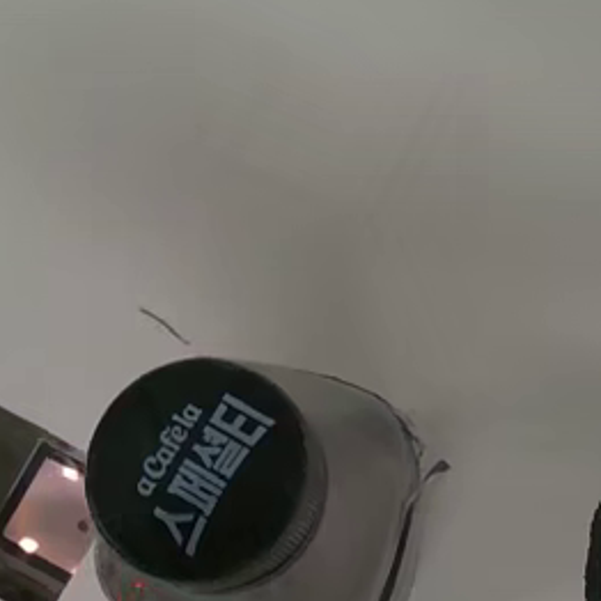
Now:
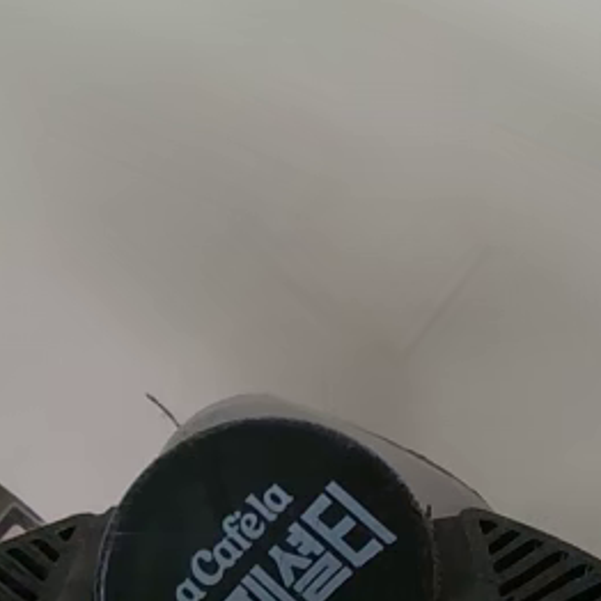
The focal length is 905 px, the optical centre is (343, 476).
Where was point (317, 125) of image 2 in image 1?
[254, 17]
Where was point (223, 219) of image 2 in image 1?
[180, 128]
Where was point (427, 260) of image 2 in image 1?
[382, 128]
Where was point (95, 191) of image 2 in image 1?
[55, 127]
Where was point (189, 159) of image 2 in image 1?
[137, 77]
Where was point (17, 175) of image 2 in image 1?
out of view
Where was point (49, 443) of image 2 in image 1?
[59, 372]
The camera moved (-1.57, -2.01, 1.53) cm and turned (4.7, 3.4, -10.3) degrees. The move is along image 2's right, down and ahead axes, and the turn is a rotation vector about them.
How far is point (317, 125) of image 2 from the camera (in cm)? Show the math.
Same point in image 1: (254, 17)
Lens distortion: small
Without the rotation = (254, 17) rotated by (-4.7, -3.4, 10.3) degrees = (279, 92)
Parallax in x = 279 - 317 = -38 px
Pixels from centre = 279 - 343 = -64 px
Depth = (focal length * move right - pixels from centre * move ahead) / parallax = (905 * (-1.57) - (-64) * 1.53) / (-38) = (-1420.85 - (-97.92)) / (-38) = -1322.93 / (-38) = 34.8 cm
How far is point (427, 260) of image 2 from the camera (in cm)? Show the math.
Same point in image 1: (382, 128)
Lens distortion: small
Without the rotation = (382, 128) rotated by (-4.7, -3.4, 10.3) degrees = (381, 219)
Parallax in x = 381 - 427 = -46 px
Pixels from centre = 381 - 343 = 38 px
Depth = (focal length * move right - pixels from centre * move ahead) / parallax = (905 * (-1.57) - 38 * 1.53) / (-46) = (-1420.85 - 58.14) / (-46) = -1478.99 / (-46) = 32.2 cm
